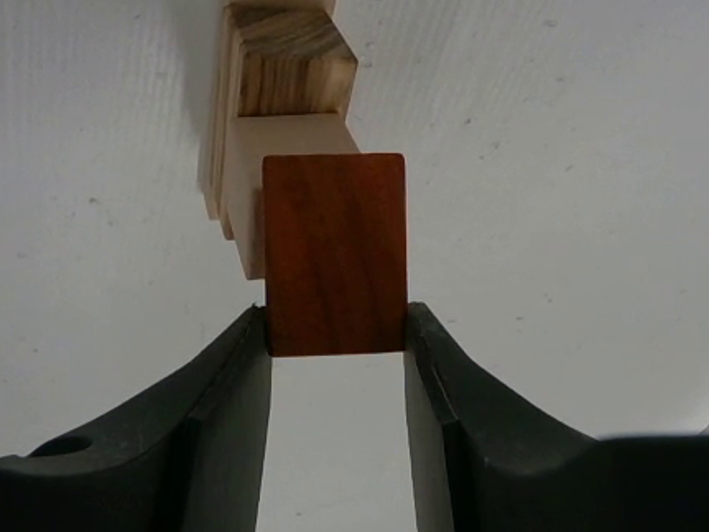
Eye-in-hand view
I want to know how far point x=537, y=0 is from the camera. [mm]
Close to 216 mm.
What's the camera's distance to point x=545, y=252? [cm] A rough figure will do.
32 cm or so.
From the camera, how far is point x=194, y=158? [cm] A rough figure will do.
Roughly 22 cm.
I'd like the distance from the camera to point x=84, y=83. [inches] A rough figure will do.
Point x=84, y=83 sits about 7 in away.
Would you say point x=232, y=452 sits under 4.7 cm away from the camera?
no
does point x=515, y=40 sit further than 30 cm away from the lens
no
